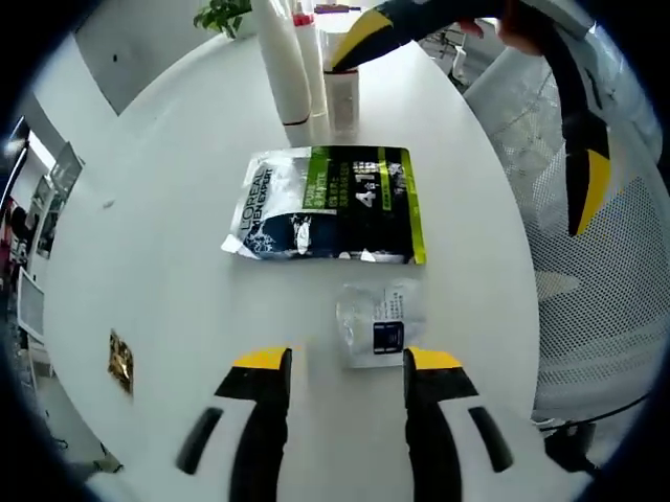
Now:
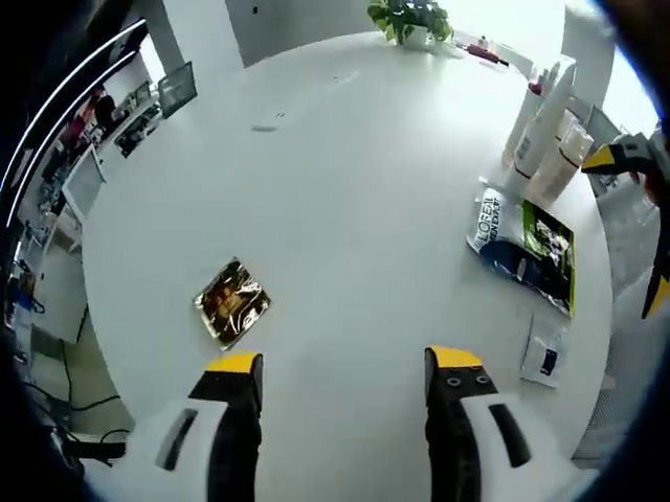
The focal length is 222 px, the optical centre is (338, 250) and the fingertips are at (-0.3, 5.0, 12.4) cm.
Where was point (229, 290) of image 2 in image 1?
[117, 355]
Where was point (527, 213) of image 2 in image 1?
[315, 163]
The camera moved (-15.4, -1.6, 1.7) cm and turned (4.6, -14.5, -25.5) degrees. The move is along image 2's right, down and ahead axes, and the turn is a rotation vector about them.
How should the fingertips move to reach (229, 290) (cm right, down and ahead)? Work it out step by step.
Same point in image 1: (117, 355)
Lens distortion: too large to triangulate
Depth by eye ≈ 17.7 cm
Right of the camera ≈ -9.7 cm
Down from the camera ≈ 3.5 cm
From the fingertips = (right, down, depth) − fingertips = (-9.7, 3.5, 17.7) − (-0.3, 5.0, 12.4) = (-9.4, -1.5, 5.3) cm
Between the fingers? no
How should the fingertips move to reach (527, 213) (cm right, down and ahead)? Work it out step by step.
Same point in image 1: (315, 163)
Lens distortion: too large to triangulate
Depth by eye ≈ 18.0 cm
Right of the camera ≈ 21.3 cm
Down from the camera ≈ -4.2 cm
From the fingertips = (right, down, depth) − fingertips = (21.3, -4.2, 18.0) − (-0.3, 5.0, 12.4) = (21.6, -9.2, 5.6) cm
Between the fingers? no
